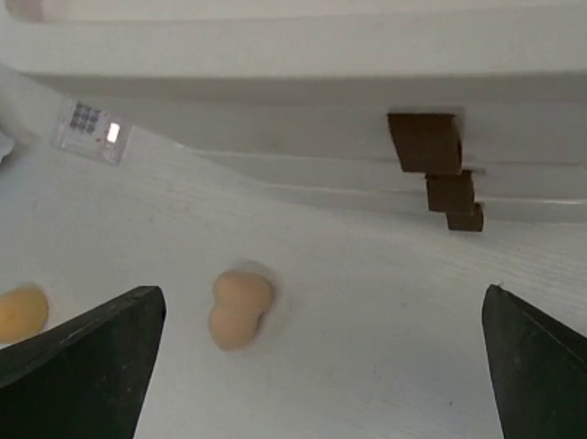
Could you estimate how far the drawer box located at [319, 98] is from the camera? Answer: approximately 17 centimetres
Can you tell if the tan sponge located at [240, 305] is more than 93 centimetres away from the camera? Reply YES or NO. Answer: NO
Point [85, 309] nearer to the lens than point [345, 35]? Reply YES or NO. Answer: NO
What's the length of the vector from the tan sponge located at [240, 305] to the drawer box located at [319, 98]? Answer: approximately 24 centimetres
